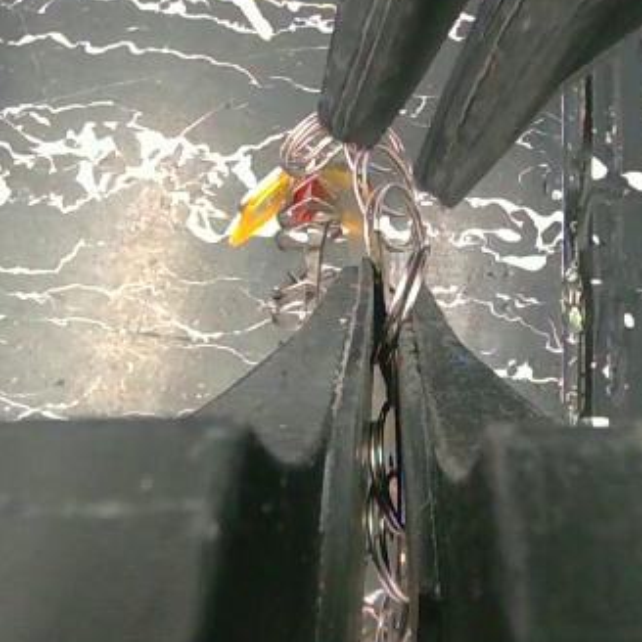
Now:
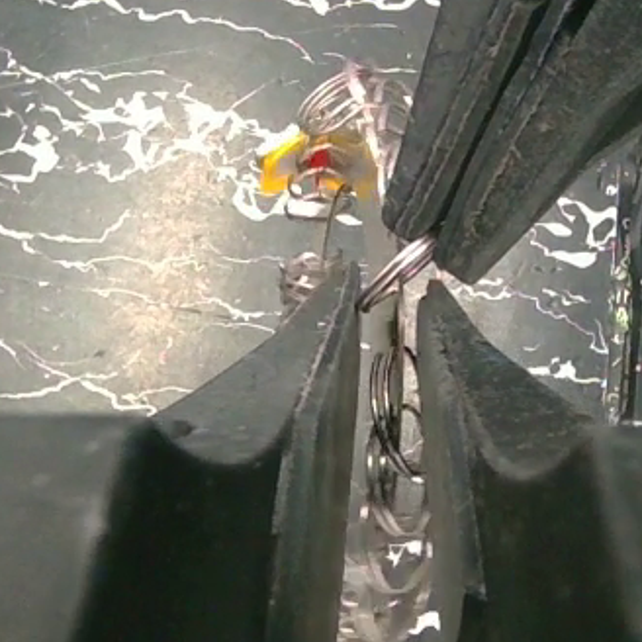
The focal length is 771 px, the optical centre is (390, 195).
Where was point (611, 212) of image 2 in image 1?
[558, 216]
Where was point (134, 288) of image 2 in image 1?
[91, 316]
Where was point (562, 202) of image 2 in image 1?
[510, 209]
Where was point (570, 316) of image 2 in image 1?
[524, 318]
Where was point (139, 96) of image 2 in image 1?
[90, 127]
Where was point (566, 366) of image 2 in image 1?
[523, 368]
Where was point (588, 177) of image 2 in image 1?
[533, 183]
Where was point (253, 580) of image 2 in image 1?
on the gripper
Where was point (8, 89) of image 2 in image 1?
out of view
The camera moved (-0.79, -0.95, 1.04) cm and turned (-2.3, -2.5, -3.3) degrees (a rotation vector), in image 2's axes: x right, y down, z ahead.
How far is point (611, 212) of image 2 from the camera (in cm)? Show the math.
Same point in image 1: (558, 216)
Lens distortion: small
Without the rotation = (558, 216) rotated by (2.3, 2.5, 3.3) degrees = (593, 196)
Disparity in x = 593 - 611 = -18 px
Pixels from centre = 593 - 390 = 203 px
Depth = (focal length * move right - pixels from centre * move ahead) / disparity = (771 * (-0.79) - 203 * 1.04) / (-18) = (-609.09 - 211.12) / (-18) = -820.21 / (-18) = 45.6 cm
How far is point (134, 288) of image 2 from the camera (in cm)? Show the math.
Same point in image 1: (91, 316)
Lens distortion: small
Without the rotation = (91, 316) rotated by (2.3, 2.5, 3.3) degrees = (125, 267)
Disparity in y = 267 - 288 = -21 px
Pixels from centre = 267 - 195 = 72 px
Depth = (focal length * move down - pixels from centre * move ahead) / disparity = (771 * (-0.95) - 72 * 1.04) / (-21) = (-732.45 - 74.88) / (-21) = -807.33 / (-21) = 38.4 cm
